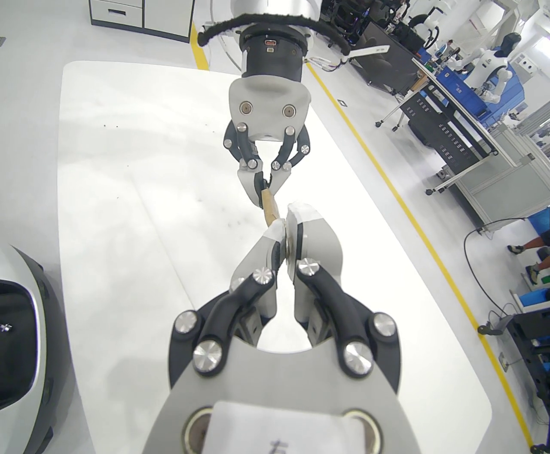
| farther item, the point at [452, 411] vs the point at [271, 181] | the point at [452, 411] |
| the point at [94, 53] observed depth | 141.5 centimeters |
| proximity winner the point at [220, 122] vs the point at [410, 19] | the point at [220, 122] |
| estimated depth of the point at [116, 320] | 22.9 centimeters |
